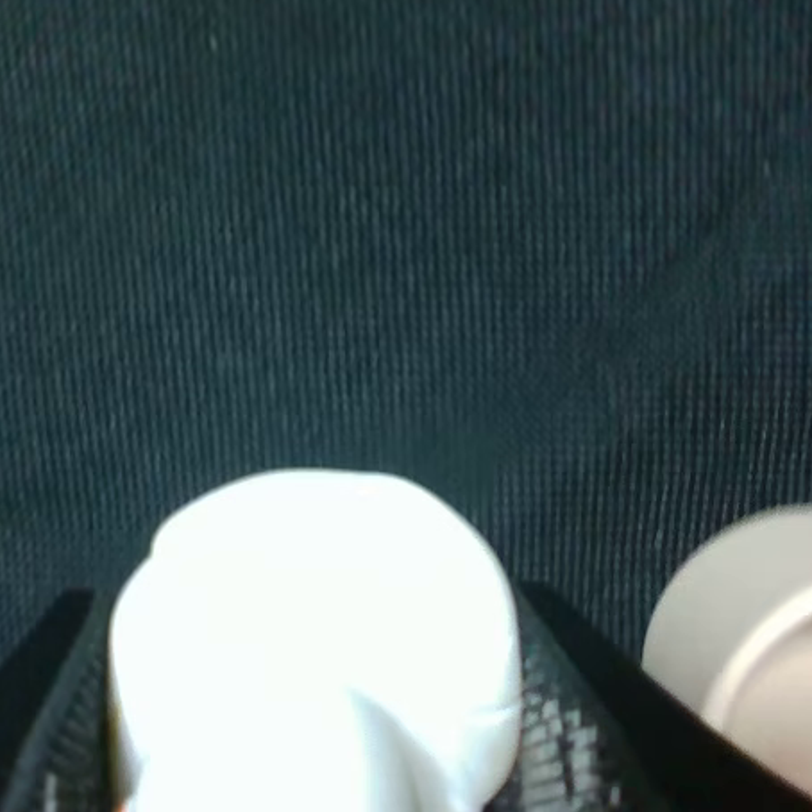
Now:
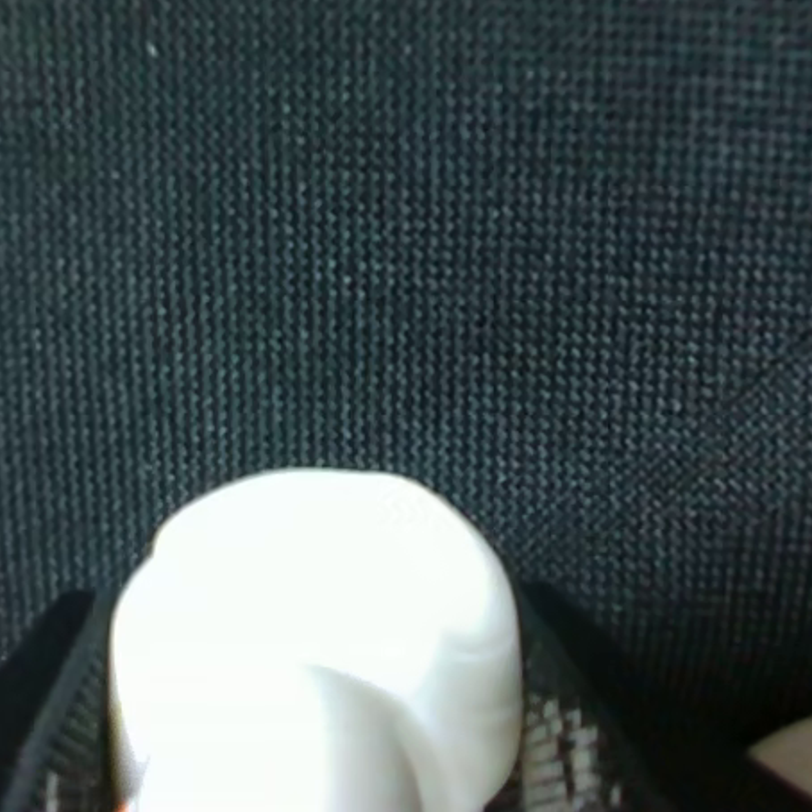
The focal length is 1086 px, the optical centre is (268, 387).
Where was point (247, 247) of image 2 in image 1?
[290, 182]
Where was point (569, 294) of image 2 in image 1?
[533, 200]
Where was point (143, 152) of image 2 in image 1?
[211, 117]
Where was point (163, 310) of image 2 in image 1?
[230, 234]
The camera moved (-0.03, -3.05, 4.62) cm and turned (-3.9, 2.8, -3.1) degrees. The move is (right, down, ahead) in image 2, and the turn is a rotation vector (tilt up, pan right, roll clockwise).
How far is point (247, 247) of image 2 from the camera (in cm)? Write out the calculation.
In image 1: (290, 182)
Lens distortion: small
Corrected for the turn = (290, 182) rotated by (3.9, -2.8, 3.1) degrees = (250, 104)
Shift in y = 104 - 247 = -143 px
Pixels from centre = 104 - 387 = -283 px
Depth = (focal length * move down - pixels from centre * move ahead) / shift = (1086 * (-3.05) - (-283) * 4.62) / (-143) = (-3312.3 - (-1307.46)) / (-143) = -2004.84 / (-143) = 14.0 cm
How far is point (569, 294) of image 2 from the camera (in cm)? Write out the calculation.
In image 1: (533, 200)
Lens distortion: small
Corrected for the turn = (533, 200) rotated by (3.9, -2.8, 3.1) degrees = (492, 139)
Shift in y = 139 - 294 = -155 px
Pixels from centre = 139 - 387 = -248 px
Depth = (focal length * move down - pixels from centre * move ahead) / shift = (1086 * (-3.05) - (-248) * 4.62) / (-155) = (-3312.3 - (-1145.76)) / (-155) = -2166.54 / (-155) = 14.0 cm
